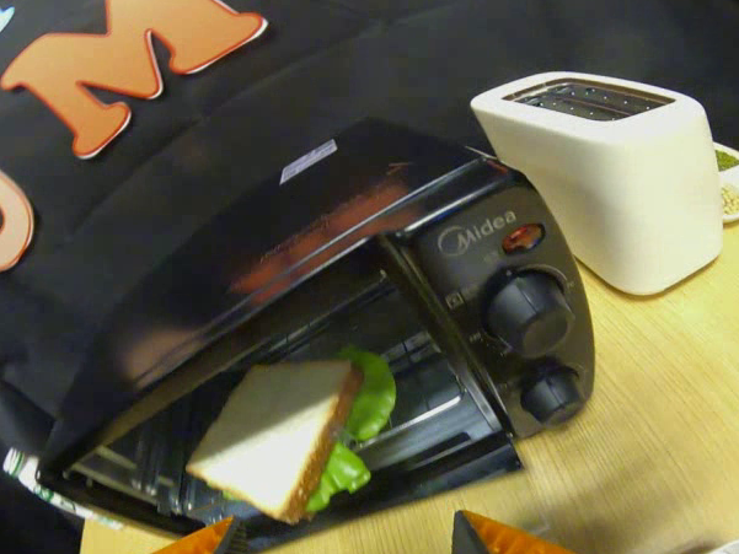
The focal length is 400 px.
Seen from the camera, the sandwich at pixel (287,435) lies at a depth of 7.0 in.
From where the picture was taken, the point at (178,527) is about 7.8 in away.
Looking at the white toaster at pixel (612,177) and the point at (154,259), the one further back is the point at (154,259).
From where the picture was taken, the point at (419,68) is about 19.0 in away.
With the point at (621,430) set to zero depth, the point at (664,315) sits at 1.8 in.
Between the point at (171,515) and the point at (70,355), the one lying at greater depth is the point at (70,355).
